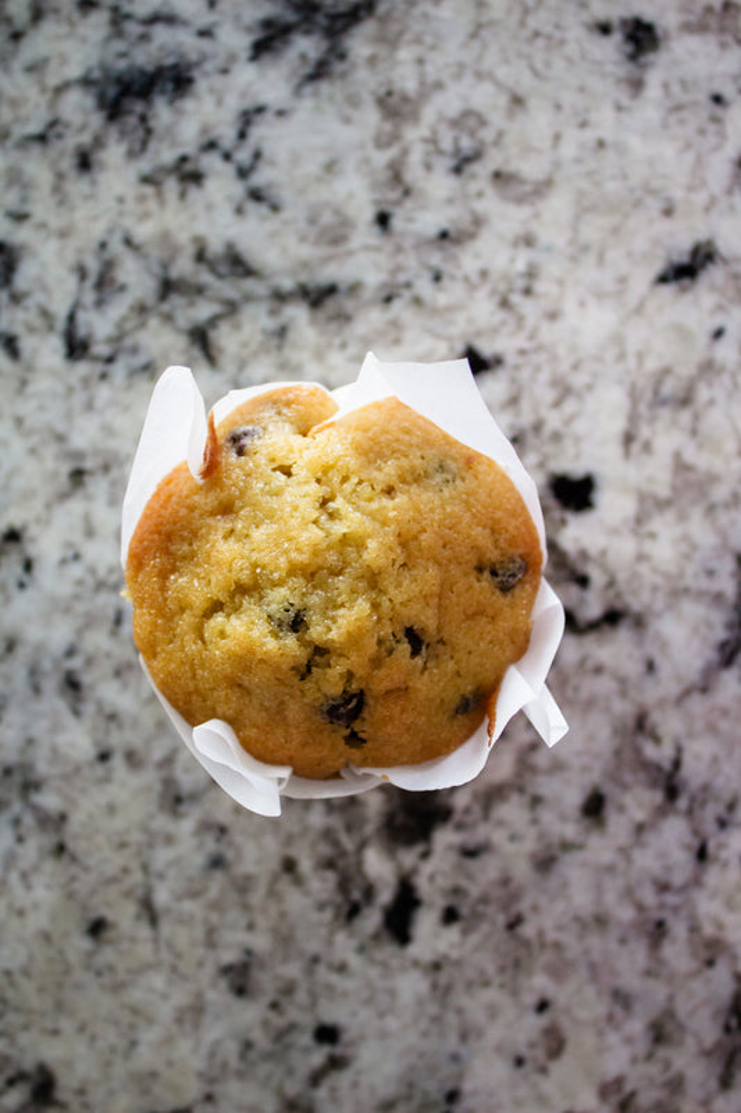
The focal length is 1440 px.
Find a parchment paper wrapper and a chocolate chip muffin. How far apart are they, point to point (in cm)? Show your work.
Parchment paper wrapper: pixel (451, 416), depth ≈ 26.8 cm
Chocolate chip muffin: pixel (335, 585), depth ≈ 25.8 cm
Difference across the image ≈ 3.8 cm
Depth difference = 26.8 − 25.8 = 1.0 cm
Distance = √(difference across the image² + depth difference²) = √(3.8² + 1.0²) = 3.9 cm
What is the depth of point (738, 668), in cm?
33.6
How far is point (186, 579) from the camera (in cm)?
26.5
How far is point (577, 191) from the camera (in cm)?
34.1
